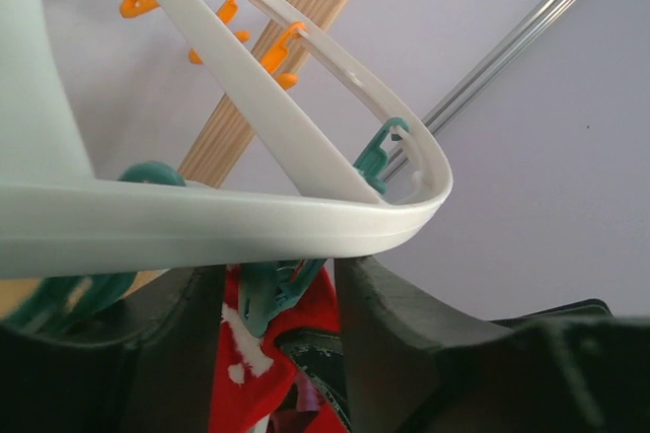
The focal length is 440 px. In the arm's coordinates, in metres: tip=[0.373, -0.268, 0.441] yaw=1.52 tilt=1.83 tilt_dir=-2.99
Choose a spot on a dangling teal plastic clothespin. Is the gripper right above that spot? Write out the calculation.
Dangling teal plastic clothespin: at (274, 285)
Spot straight below the gripper: (279, 243)
Gap right in the picture ~ 0.002 m
Gap up in the picture ~ -0.016 m
Picture right, in the arm's axes = (cos(yaw), sin(yaw)) = (cos(1.52), sin(1.52)) = (0.051, 0.999)
Picture up, in the arm's axes = (-sin(yaw), cos(yaw)) = (-0.999, 0.051)
Move = gap right * picture right + gap up * picture up = 0.002 * (0.051, 0.999) + (-0.016) * (-0.999, 0.051) = (0.016, 0.001) m
New position = tip + move = (0.373, -0.268) + (0.016, 0.001) = (0.389, -0.267) m
Length of the move = sqrt(0.016**2 + 0.001**2) = 0.016 m
Lined up (within 0.02 m)? 0.016 < 0.02, so yes
